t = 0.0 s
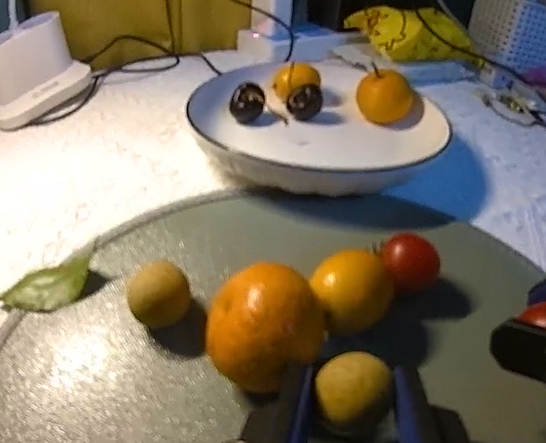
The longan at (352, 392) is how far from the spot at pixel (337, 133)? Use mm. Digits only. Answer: 211
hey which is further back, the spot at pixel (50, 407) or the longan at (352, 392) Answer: spot at pixel (50, 407)
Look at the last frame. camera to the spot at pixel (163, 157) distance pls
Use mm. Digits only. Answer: 266
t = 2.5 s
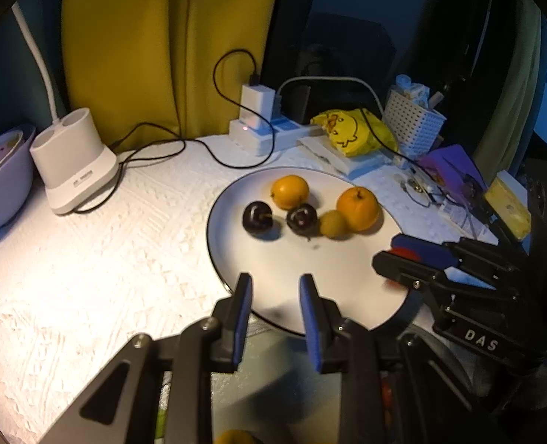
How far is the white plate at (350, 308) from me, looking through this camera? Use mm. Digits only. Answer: 159
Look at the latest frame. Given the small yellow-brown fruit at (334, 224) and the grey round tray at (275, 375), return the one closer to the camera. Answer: grey round tray
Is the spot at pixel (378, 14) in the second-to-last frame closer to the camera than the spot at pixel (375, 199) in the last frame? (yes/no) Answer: No
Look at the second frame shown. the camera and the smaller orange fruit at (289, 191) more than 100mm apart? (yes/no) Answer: Yes
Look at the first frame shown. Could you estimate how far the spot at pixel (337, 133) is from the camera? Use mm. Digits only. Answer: 282
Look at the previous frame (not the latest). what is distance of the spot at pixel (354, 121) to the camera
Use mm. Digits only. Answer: 298
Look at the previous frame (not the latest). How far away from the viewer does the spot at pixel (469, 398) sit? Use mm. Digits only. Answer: 138
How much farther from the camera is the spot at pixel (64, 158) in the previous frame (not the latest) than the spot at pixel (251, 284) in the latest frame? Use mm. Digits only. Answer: 152
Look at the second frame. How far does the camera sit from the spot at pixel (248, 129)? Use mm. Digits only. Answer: 292
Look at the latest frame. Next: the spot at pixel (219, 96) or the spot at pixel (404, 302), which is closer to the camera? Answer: spot at pixel (404, 302)
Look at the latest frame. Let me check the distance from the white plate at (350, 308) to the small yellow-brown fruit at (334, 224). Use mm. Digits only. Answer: 74
